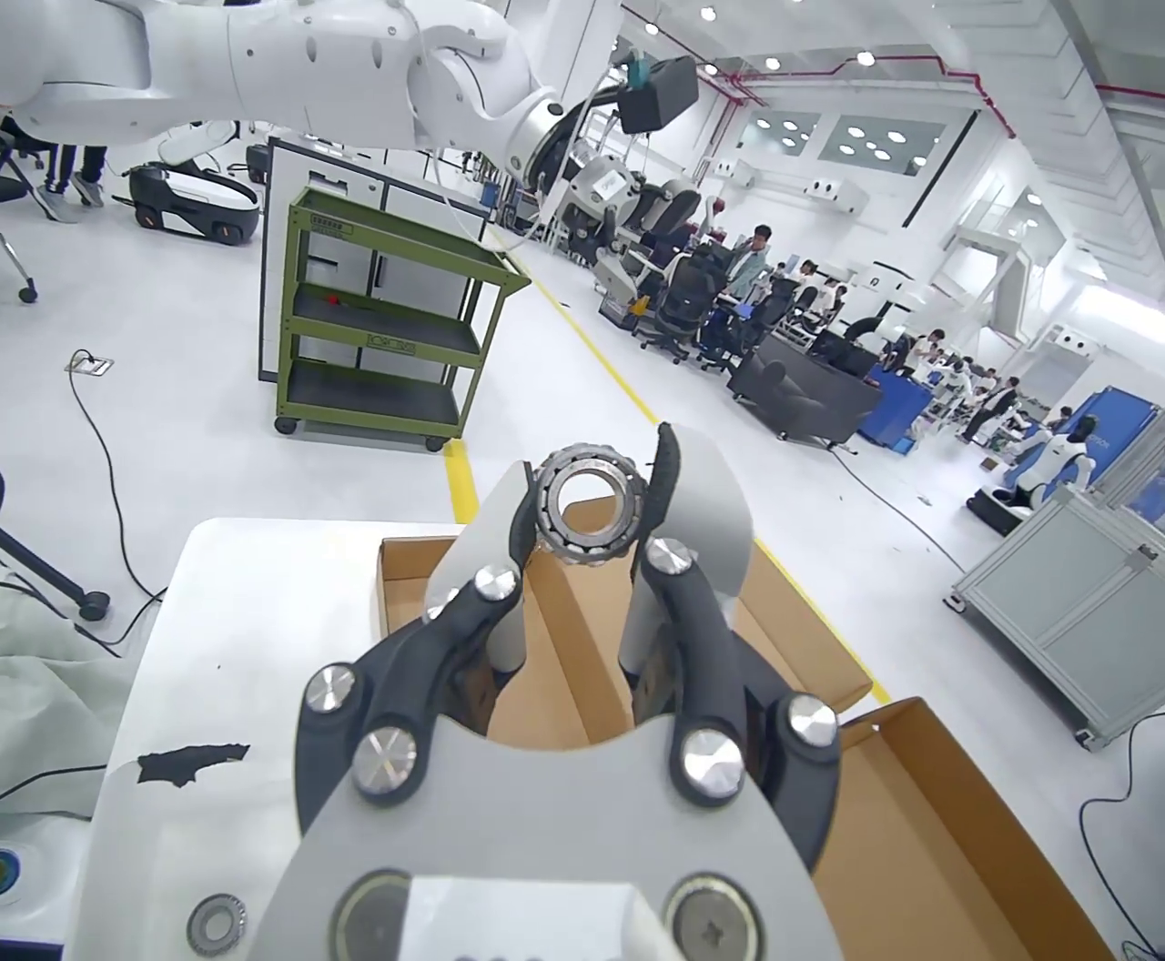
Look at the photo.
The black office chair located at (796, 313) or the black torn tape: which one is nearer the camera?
the black torn tape
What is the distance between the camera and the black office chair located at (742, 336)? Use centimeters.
348 centimeters
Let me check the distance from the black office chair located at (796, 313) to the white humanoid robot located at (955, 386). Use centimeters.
206 centimeters
